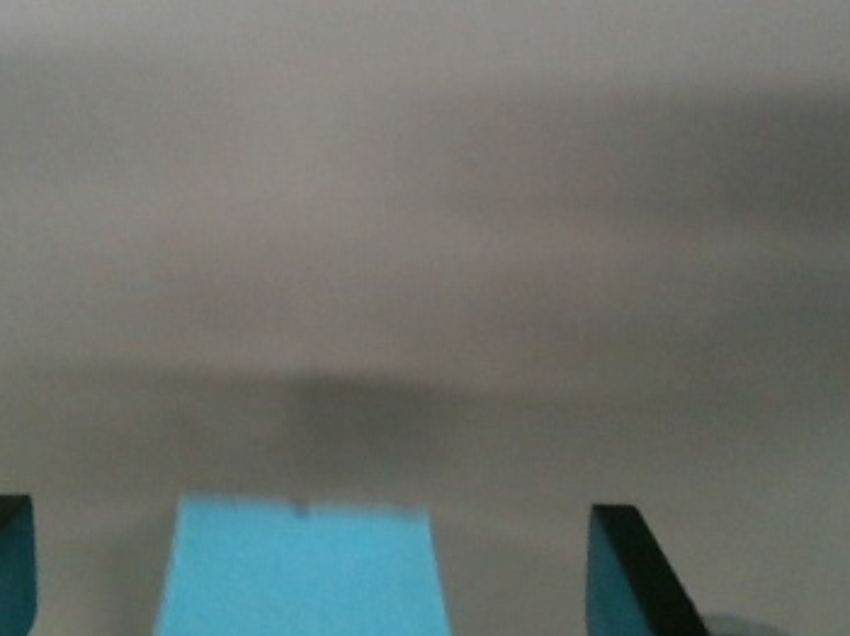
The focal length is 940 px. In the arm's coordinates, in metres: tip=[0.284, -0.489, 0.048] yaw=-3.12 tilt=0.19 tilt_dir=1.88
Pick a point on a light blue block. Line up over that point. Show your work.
Light blue block: pixel (307, 634)
Going straight down, the gripper lands at: (312, 550)
Offset right in the picture ≈ 0.000 m
Offset up in the picture ≈ -0.003 m
Picture right, in the arm's axes = (cos(yaw), sin(yaw)) = (cos(-3.12), sin(-3.12)) = (-1.000, -0.022)
Picture up, in the arm's axes = (-sin(yaw), cos(yaw)) = (0.022, -1.000)
Move = offset right × picture right + offset up × picture up = 0.000 × (-1.000, -0.022) + (-0.003) × (0.022, -1.000) = (0.000, 0.003) m
New position = tip + move = (0.284, -0.489) + (0.000, 0.003) = (0.284, -0.486) m
Length of the move = √(0.000² + 0.003²) = 0.003 m
Lined up to begin with (within 0.02 m)? 0.003 < 0.02, so yes
